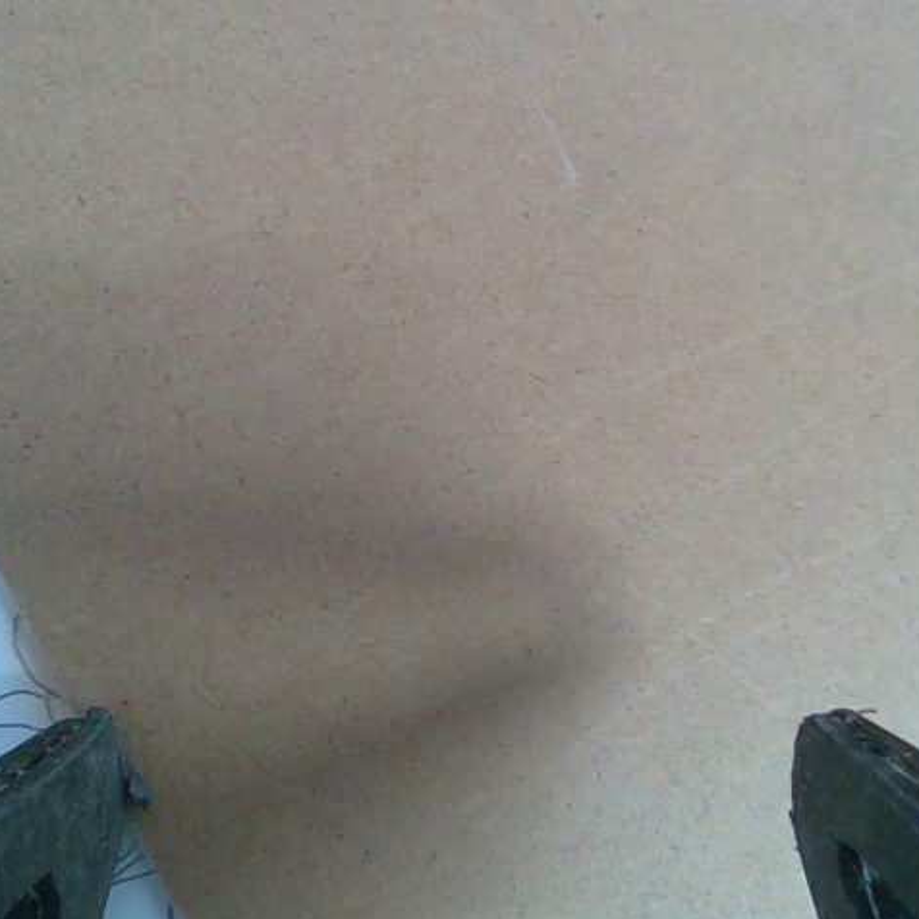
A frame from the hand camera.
The cardboard located at x=582, y=385: still ahead of the fingertips after they advance 6.4 cm in the direction they face?
No.

State the lateral offset of the cardboard located at x=582, y=385 with respect to the gripper tips.
1.9 cm right.

up or down in the cam view to aim at the cardboard located at x=582, y=385
Up.

